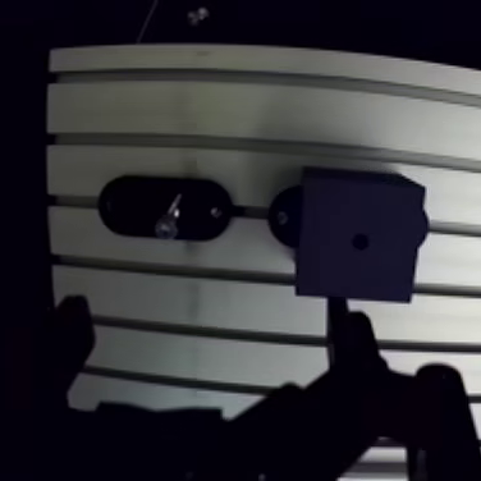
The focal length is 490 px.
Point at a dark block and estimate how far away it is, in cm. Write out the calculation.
Position in the image: (363, 234)
Endpoints: (301, 231), (422, 239)
Apparent span = sqrt((422 - 301)^2 + (239 - 231)^2) = 121 px
Actual span: about 7.5 cm
Distance = focal length * actual span / apparent span = 490 * 7.5 / 121 = 30.4 cm
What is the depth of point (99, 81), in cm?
34.3
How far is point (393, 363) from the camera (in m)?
0.40
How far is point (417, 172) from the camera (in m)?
0.35
